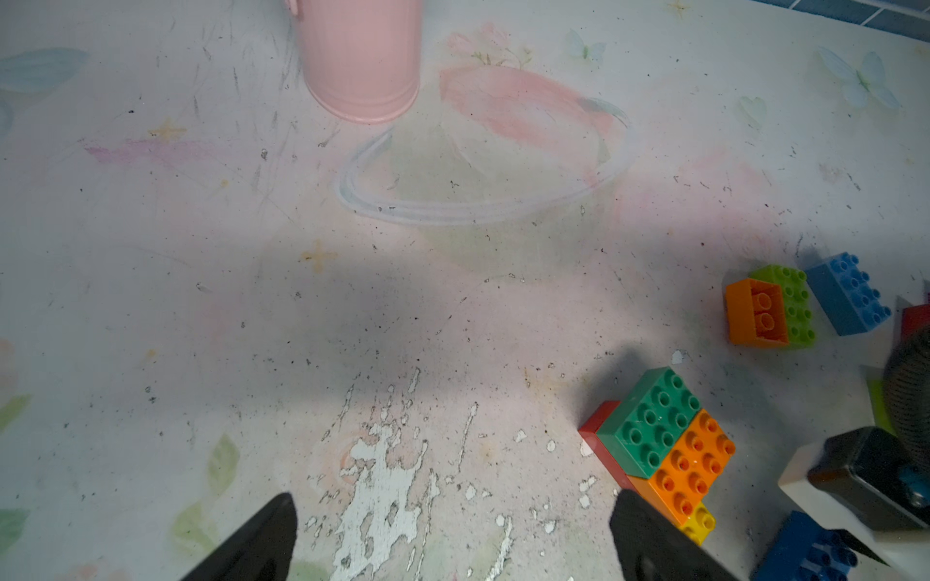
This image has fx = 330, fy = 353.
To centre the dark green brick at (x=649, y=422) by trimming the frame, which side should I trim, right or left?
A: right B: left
B
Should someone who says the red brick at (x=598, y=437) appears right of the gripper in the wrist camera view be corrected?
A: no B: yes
A
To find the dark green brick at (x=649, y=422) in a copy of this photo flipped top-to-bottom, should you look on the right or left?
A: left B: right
B
